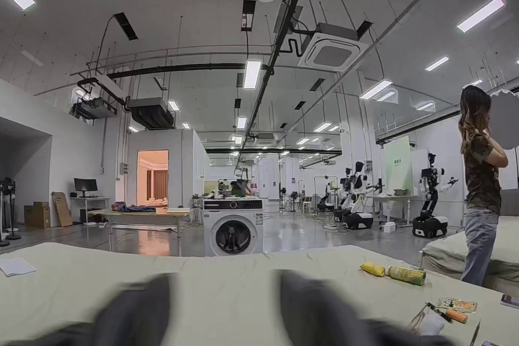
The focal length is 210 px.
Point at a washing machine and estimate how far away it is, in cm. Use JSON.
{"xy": [232, 221], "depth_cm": 212.9}
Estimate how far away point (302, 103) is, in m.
9.197
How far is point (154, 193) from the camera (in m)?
7.267
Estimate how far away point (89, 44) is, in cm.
476.4
